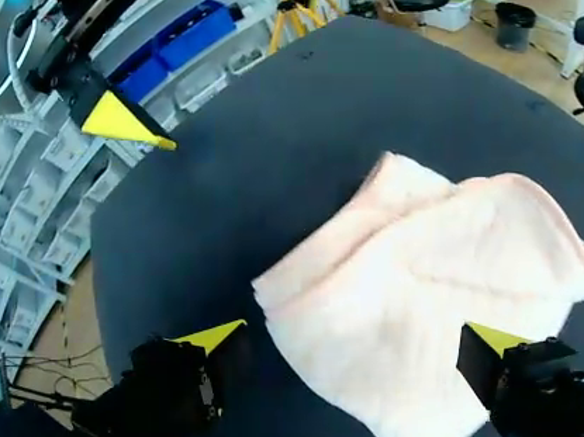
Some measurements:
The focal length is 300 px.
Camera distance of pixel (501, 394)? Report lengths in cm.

~5.6 cm

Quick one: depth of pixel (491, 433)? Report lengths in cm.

~14.1 cm

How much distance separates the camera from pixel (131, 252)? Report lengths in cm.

~40.8 cm

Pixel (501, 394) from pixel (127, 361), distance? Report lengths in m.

~0.411 m

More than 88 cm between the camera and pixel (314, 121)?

no

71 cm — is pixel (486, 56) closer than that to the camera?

no

